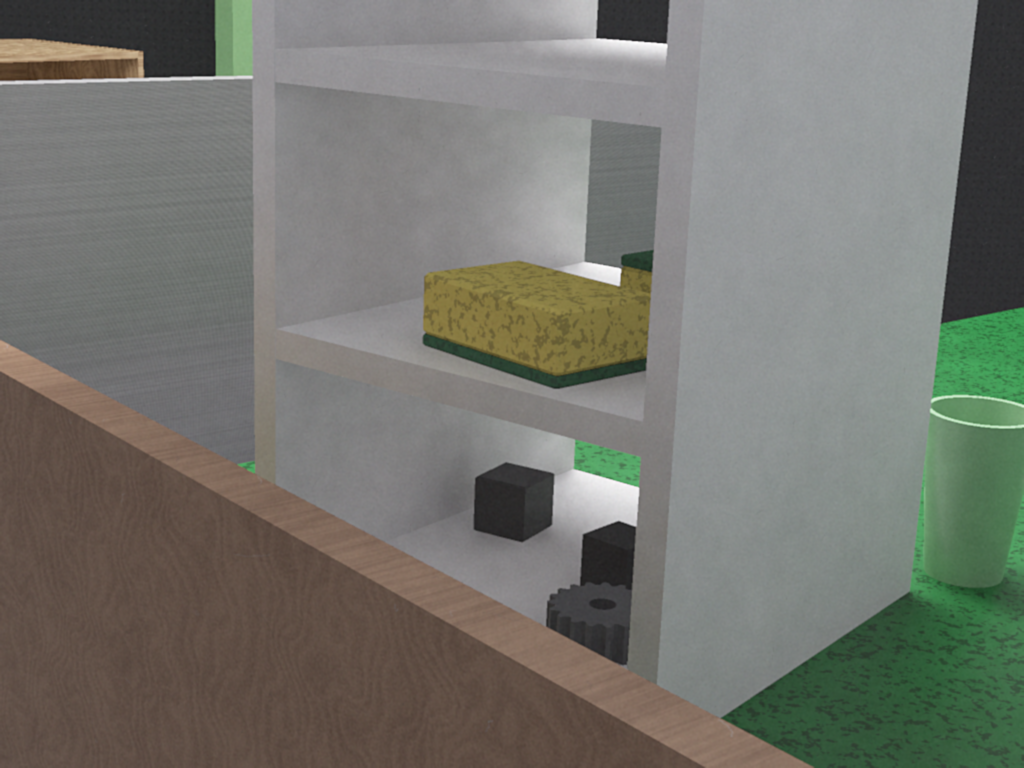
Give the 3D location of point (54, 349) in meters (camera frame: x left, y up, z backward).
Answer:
(0.347, 0.026, -1.181)

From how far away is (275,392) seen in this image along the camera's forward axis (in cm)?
80.4

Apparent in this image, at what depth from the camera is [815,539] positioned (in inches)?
30.82

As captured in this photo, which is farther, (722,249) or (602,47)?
(602,47)

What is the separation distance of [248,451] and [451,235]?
0.49m

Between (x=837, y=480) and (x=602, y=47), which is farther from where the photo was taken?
(x=602, y=47)

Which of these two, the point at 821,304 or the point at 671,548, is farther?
the point at 821,304

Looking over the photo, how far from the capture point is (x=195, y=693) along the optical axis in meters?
0.54

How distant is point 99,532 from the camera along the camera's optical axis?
1.925 feet

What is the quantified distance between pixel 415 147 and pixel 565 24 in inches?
5.78

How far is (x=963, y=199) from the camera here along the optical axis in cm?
473.8

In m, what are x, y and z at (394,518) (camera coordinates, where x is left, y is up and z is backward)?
(0.068, -0.078, -0.900)

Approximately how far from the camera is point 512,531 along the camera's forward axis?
0.91 metres

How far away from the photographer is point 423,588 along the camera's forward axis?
0.44 m

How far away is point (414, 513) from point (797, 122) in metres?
0.35

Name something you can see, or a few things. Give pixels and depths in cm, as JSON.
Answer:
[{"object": "gear", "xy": [593, 618], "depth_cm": 75.5}, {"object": "cup", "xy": [972, 488], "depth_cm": 88.5}]

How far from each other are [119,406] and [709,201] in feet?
0.82

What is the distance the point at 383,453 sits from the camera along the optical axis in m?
0.88
